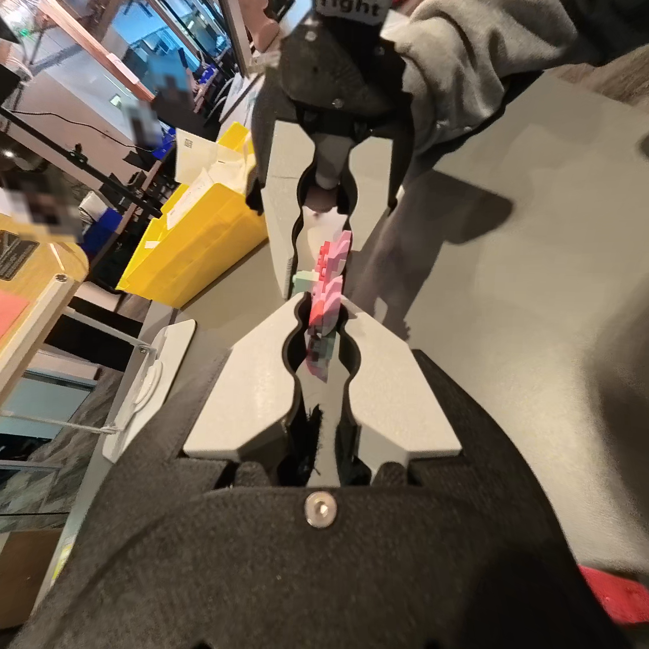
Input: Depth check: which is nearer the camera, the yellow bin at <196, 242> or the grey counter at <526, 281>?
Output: Going with the grey counter.
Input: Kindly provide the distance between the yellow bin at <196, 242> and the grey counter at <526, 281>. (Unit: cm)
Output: 40.5 centimeters or so.
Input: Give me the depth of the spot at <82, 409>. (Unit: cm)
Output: Approximately 335.1 centimeters.
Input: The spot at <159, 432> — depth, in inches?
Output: Roughly 2.7 inches.
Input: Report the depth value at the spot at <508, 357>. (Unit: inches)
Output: I'd estimate 5.8 inches.
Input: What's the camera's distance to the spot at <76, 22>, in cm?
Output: 418.4 centimeters.
